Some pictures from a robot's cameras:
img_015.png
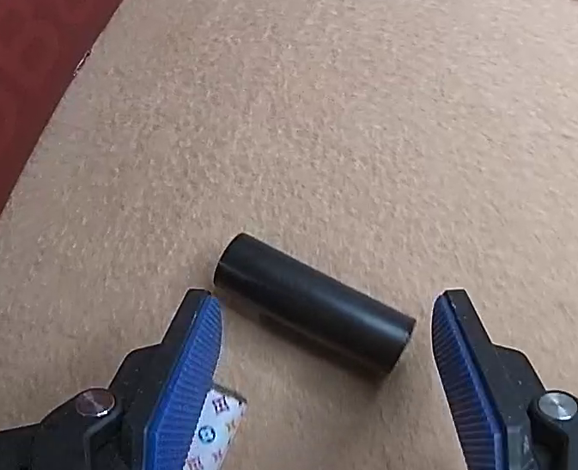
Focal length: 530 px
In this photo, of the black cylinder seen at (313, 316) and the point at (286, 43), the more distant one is the point at (286, 43).
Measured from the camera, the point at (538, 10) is 6.3 inches away.
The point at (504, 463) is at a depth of 2.7 inches.
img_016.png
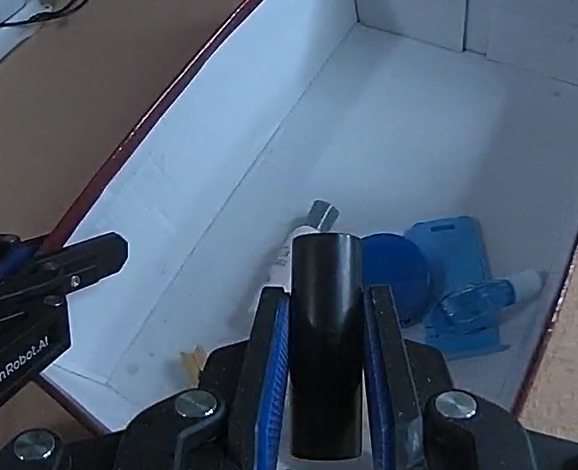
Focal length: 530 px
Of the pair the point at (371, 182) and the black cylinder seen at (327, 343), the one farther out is the point at (371, 182).
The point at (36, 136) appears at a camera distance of 15.3 inches.
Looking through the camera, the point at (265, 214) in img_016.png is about 12.2 inches away.
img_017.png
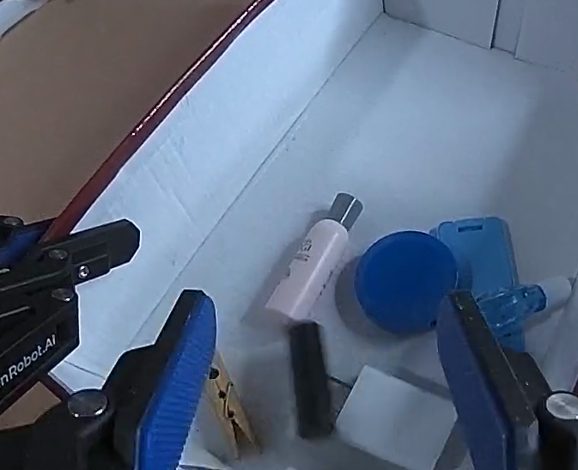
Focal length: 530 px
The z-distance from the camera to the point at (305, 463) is 9.0 inches.
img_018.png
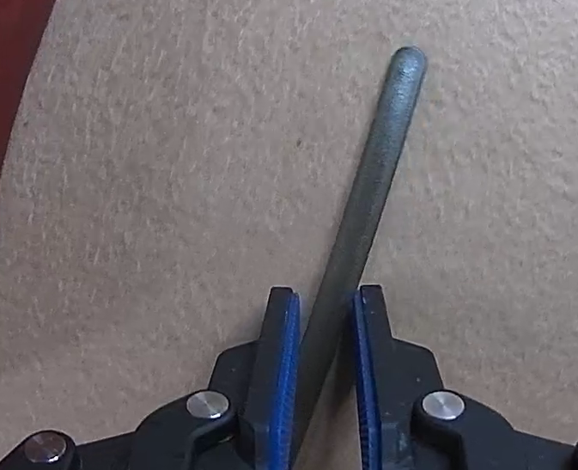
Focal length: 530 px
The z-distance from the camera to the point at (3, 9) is 5.1 inches.
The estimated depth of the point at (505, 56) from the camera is 5.2 inches.
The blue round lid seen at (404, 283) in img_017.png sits 9.7 inches from the camera.
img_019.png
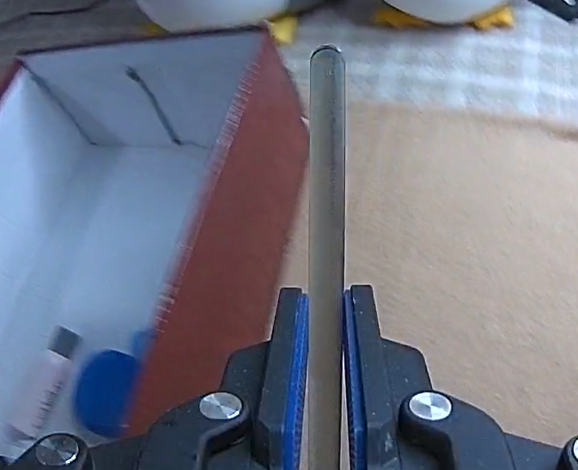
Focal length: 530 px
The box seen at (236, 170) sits 9.1 inches from the camera.
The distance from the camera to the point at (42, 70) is 12.7 inches.
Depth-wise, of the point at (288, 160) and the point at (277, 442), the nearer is the point at (277, 442).
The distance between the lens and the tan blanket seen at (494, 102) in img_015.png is 6.1 inches.
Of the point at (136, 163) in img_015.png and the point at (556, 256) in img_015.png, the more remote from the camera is the point at (136, 163) in img_015.png.
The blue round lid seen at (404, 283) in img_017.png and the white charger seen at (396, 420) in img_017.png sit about 2.6 inches from each other.
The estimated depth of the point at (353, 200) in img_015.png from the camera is 6.0 inches.
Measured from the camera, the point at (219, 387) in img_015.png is 5.3 inches away.
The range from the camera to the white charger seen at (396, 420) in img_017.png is 8.3 inches.
